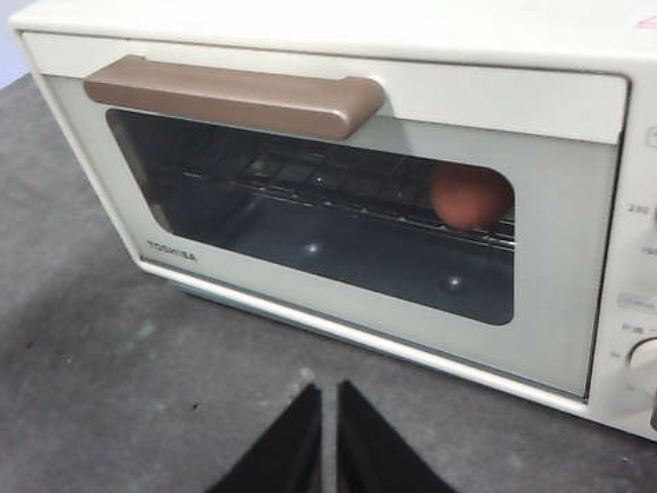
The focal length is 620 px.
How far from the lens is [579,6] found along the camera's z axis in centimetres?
20.2

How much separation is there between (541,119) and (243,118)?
0.10m

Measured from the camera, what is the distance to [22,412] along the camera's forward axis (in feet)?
1.27

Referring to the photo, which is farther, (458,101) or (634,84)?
(458,101)

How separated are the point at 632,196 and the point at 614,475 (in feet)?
0.51

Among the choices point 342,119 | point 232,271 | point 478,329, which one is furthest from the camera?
point 232,271

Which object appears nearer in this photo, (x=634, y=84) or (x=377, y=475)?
(x=377, y=475)

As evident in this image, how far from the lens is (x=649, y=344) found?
237 millimetres

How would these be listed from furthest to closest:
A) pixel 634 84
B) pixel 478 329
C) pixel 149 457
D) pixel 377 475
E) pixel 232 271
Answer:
1. pixel 232 271
2. pixel 149 457
3. pixel 478 329
4. pixel 634 84
5. pixel 377 475

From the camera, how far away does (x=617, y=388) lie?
26.3cm

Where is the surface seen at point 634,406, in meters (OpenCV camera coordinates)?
(0.129, 0.068, 0.264)

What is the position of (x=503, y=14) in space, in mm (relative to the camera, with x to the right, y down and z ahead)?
(58, -77, 208)

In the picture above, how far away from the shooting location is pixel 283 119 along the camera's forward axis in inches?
8.70

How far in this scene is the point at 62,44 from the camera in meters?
0.30

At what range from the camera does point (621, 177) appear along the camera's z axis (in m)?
0.20

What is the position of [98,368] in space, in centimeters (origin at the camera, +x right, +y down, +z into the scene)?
(-14.9, 7.9, 40.3)

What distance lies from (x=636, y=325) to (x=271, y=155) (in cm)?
29.9

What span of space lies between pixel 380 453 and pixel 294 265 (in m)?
0.25

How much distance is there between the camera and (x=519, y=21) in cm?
20.2

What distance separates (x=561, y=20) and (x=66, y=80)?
0.802 ft

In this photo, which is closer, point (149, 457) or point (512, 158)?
point (512, 158)

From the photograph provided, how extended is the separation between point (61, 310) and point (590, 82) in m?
0.39

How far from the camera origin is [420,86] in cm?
21.5
